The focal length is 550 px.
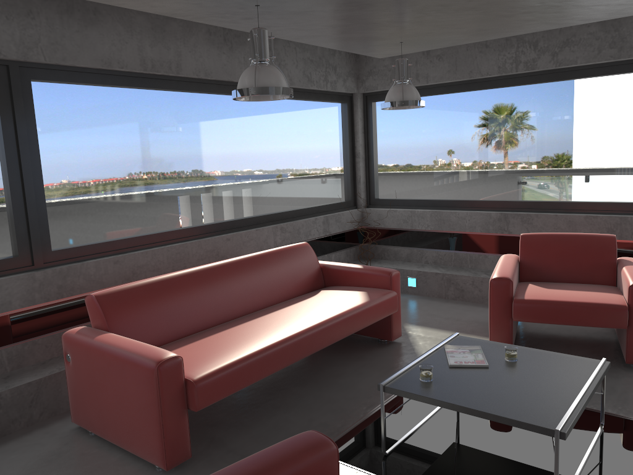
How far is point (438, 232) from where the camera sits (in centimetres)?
664

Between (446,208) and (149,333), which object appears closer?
(149,333)

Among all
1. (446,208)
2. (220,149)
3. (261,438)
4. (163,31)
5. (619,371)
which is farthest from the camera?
(446,208)

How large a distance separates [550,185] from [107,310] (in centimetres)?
468

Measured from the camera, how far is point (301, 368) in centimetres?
445

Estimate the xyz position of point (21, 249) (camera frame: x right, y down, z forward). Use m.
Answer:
(-2.14, 0.09, 3.98)

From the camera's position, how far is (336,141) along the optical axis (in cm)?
699

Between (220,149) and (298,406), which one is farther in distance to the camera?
(220,149)

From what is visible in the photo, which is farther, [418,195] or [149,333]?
[418,195]

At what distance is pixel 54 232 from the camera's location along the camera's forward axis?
166 inches

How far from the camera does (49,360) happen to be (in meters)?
4.05

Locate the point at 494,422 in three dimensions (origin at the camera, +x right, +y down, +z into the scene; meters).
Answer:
(1.12, 1.16, 3.43)

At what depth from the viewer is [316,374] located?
4313mm

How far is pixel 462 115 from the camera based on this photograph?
253 inches

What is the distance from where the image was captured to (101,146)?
14.7ft

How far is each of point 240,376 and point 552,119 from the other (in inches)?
175

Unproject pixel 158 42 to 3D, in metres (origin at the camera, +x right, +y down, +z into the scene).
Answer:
(-1.35, -1.66, 4.67)

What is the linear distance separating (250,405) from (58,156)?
93.8 inches

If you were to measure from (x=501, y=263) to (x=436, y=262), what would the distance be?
6.15 ft

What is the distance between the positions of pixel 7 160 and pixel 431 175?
464 cm

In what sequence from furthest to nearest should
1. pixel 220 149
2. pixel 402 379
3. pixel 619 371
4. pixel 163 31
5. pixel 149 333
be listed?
pixel 220 149 > pixel 163 31 > pixel 619 371 > pixel 149 333 > pixel 402 379

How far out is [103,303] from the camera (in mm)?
3563

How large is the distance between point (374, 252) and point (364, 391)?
3.43 meters
